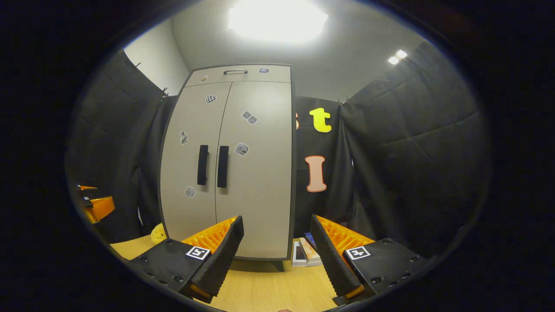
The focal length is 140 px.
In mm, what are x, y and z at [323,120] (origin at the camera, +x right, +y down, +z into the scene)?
(384, -378, 1099)

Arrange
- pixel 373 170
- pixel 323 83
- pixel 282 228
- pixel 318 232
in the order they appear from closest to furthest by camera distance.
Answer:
pixel 318 232 < pixel 282 228 < pixel 373 170 < pixel 323 83

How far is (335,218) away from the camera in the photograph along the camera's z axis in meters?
0.867

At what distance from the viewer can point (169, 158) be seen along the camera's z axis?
1.405ft

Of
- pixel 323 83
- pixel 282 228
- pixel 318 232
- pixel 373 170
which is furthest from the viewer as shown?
pixel 323 83

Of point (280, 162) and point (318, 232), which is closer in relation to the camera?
point (318, 232)

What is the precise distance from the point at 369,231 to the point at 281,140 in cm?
86.9

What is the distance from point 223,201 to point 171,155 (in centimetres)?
29.6

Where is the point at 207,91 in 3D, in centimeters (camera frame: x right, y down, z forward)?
(-31.3, -33.9, 48.1)

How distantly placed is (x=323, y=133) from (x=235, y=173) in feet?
2.842

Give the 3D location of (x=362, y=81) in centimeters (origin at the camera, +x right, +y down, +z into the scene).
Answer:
(121.4, -127.4, 142.9)

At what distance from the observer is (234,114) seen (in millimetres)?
470

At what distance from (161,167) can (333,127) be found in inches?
47.82

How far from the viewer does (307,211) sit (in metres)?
0.969

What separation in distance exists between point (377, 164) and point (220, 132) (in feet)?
2.888

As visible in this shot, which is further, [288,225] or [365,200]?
[365,200]

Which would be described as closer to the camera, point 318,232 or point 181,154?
point 318,232

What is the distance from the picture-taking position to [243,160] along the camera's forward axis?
44.6 centimetres

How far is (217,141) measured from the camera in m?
0.449

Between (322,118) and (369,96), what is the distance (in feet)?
1.540

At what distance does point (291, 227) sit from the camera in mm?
419

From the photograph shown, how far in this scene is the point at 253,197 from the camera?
43.2 centimetres

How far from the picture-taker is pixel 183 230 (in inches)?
15.99
